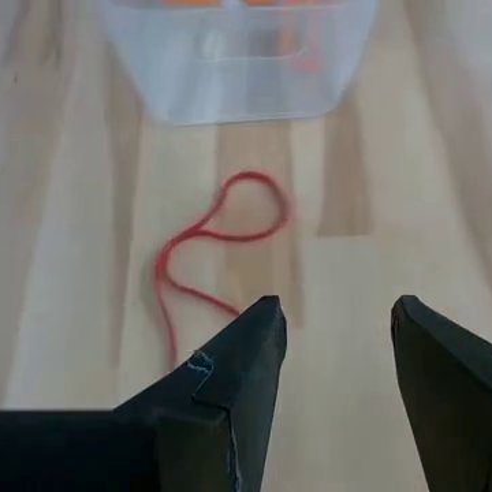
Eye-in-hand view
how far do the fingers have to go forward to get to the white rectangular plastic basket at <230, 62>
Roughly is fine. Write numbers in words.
Fifteen centimetres.

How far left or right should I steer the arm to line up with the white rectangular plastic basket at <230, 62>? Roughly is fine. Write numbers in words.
Five centimetres to the left.

